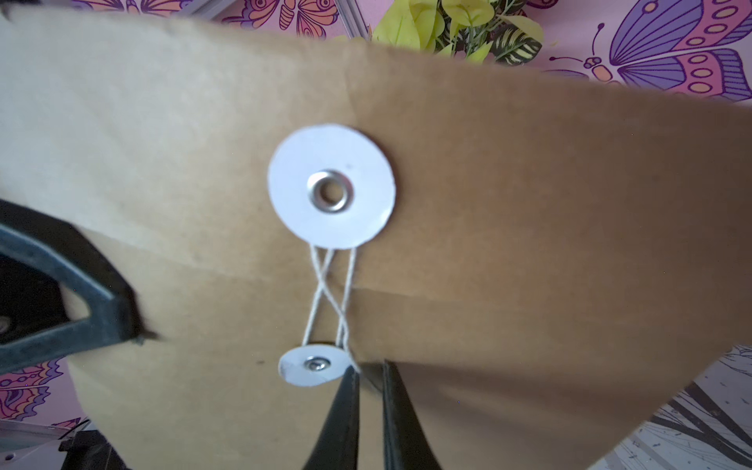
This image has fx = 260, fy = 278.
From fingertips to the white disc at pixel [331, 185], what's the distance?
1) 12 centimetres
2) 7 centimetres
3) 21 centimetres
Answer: 2) 7 centimetres
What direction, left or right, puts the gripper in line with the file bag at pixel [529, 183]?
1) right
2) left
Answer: 1) right
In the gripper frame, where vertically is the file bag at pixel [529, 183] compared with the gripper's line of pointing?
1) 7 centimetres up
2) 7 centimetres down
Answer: 1) 7 centimetres up
